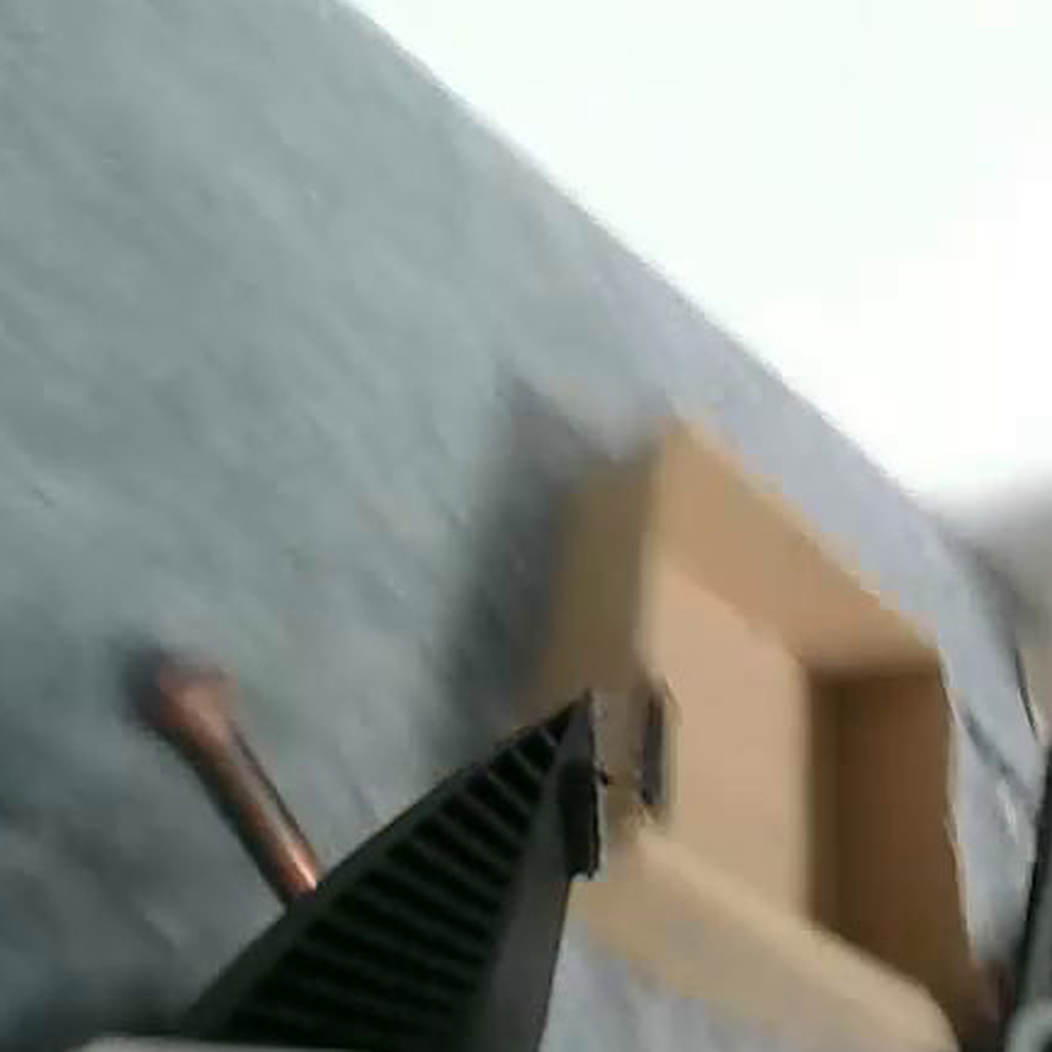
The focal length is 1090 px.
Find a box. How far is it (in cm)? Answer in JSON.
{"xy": [836, 681], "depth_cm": 43.5}
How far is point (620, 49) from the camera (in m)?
0.407
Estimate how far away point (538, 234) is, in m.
0.406
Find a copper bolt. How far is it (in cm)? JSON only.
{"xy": [183, 698], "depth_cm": 23.6}
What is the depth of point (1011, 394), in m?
0.531
